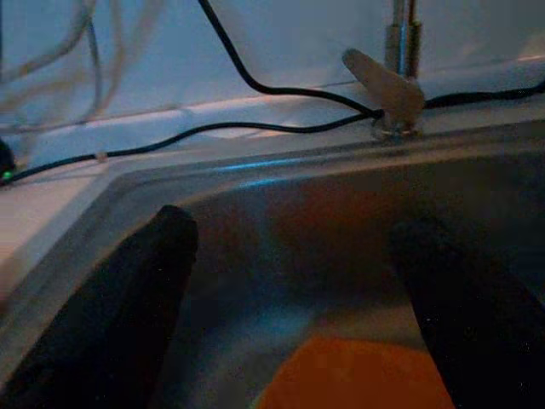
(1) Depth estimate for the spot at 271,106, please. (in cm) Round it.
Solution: 34
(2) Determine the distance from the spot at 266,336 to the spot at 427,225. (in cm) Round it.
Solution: 26
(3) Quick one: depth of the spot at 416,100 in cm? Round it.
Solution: 25
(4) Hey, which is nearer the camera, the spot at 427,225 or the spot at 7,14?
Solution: spot at 427,225
